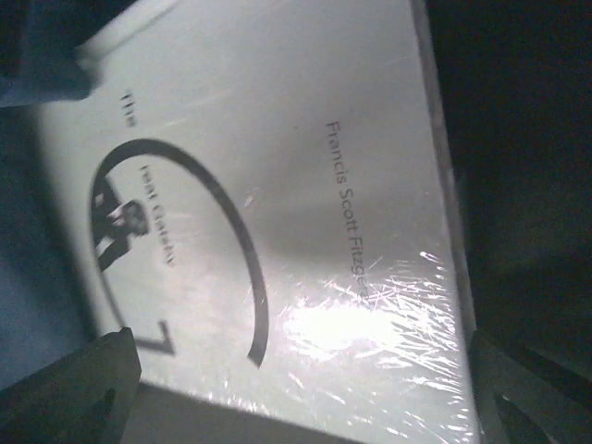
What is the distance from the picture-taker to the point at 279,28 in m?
0.095

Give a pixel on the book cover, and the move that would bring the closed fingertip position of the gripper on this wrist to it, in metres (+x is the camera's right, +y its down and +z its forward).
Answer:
(305,185), offset (0.001, -0.044, 0.008)

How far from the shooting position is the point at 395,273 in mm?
96

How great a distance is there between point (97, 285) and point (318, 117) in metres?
0.159

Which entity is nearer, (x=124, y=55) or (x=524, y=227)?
(x=524, y=227)

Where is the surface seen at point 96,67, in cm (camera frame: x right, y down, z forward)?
(-7.8, -6.2, 14.2)

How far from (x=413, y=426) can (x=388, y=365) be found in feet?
0.064

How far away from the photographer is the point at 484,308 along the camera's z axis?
10.0 centimetres

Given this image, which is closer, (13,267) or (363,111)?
(363,111)

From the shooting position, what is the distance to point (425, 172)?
0.085m

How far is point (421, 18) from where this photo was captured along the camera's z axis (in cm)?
7.9

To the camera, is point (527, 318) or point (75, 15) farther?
point (75, 15)

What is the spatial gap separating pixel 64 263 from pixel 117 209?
0.242 feet

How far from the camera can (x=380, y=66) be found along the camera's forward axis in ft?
0.277

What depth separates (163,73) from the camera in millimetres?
123

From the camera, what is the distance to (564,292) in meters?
0.089

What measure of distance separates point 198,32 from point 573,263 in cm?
12.1

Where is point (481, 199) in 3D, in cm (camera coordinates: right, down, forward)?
(4.9, -0.6, 9.3)
